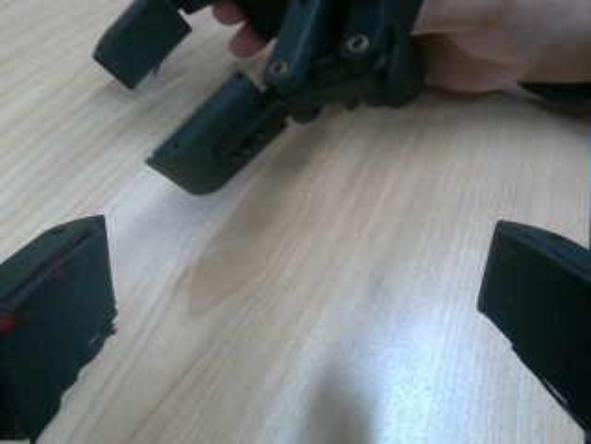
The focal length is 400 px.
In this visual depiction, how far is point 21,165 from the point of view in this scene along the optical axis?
15.5 cm

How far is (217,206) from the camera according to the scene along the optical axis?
16.0cm

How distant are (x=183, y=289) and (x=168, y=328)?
0.048 ft

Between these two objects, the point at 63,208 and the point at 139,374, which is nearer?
the point at 139,374

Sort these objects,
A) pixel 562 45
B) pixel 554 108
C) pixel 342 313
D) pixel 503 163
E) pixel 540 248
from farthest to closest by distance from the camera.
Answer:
1. pixel 554 108
2. pixel 503 163
3. pixel 562 45
4. pixel 342 313
5. pixel 540 248

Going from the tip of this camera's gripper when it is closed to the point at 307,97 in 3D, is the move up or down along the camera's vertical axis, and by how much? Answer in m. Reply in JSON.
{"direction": "up", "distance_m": 0.043}

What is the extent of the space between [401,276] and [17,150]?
16.6 centimetres

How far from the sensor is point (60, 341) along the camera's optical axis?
2.64 inches

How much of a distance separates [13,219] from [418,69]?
191mm

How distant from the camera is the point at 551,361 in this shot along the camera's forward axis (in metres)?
0.078

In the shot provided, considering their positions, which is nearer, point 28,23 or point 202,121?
point 202,121

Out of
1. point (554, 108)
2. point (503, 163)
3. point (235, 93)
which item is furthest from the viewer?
point (554, 108)

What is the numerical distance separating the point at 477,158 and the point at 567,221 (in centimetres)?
4.7

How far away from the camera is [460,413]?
0.129 metres

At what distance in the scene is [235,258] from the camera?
5.81 inches

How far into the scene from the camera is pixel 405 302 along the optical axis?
0.491 feet

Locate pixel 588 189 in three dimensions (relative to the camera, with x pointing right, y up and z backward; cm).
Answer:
(14.0, 1.6, -20.5)

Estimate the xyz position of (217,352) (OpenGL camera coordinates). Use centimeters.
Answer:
(-2.5, -4.2, -12.6)

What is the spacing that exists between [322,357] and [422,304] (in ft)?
0.144

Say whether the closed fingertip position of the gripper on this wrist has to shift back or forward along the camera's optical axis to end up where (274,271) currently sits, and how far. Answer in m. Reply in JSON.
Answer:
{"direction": "forward", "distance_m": 0.033}

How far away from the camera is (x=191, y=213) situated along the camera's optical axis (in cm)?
15.6

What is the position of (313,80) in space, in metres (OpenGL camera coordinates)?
(0.005, 0.040, -0.114)

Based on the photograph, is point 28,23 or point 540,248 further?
point 28,23

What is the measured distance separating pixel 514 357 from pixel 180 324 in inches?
4.50

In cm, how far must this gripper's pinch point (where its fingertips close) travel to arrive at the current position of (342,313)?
4.1

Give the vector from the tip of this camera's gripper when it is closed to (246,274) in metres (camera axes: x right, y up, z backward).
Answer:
(-0.017, -0.011, -0.031)

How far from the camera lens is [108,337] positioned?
12.2 centimetres
